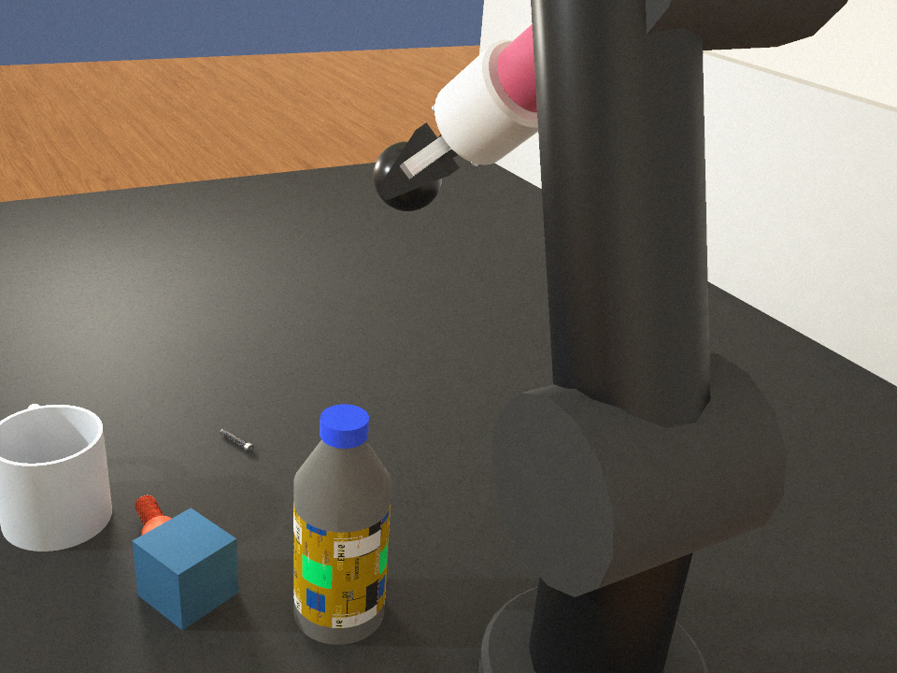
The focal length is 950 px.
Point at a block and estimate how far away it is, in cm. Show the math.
Location: (186, 567)
Edges: (140, 597), (232, 535)
Size in pixels = √((232 - 140)² + (597 - 535)²) = 111 px
Actual size ≈ 7.8 cm
Depth = focal length × actual size / size in pixels = 950 × 7.8 / 111 = 66.8 cm
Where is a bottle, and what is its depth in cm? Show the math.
Location: (341, 532)
Edges: (293, 524), (389, 524)
Size in pixels = 389 - 293 = 96 px
Actual size ≈ 6.1 cm
Depth = focal length × actual size / size in pixels = 950 × 6.1 / 96 = 60.4 cm
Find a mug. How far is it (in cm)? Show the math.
Location: (54, 488)
Edges: (56, 405), (56, 550)
Size in pixels = 550 - 405 = 145 px
Actual size ≈ 10.9 cm
Depth = focal length × actual size / size in pixels = 950 × 10.9 / 145 = 71.4 cm
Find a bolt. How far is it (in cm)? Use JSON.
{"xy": [237, 440], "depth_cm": 82.4}
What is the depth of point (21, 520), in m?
0.681
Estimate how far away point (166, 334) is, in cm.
99.3
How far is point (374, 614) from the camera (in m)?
0.639
